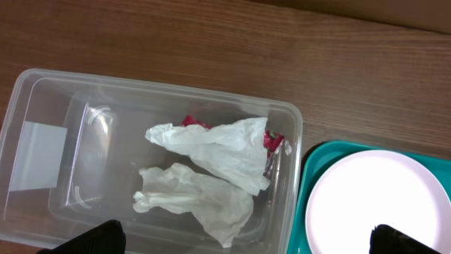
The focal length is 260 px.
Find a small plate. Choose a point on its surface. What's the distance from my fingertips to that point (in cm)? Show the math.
Where the fingertips would meet: at (246, 235), depth ≈ 9.5 cm
Small plate: at (377, 189), depth ≈ 34.3 cm
Ahead = object depth − fingertip depth = 34.3 − 9.5 = 24.8 cm
Right of the fingertips ≈ 17.3 cm
Down from the fingertips ≈ 2.7 cm
Distance = √(ahead² + right² + down²) = √(24.8² + 17.3² + 2.7²) = 30.4 cm
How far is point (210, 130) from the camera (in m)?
0.319
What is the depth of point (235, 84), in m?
0.375
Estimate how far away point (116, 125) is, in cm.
37.6
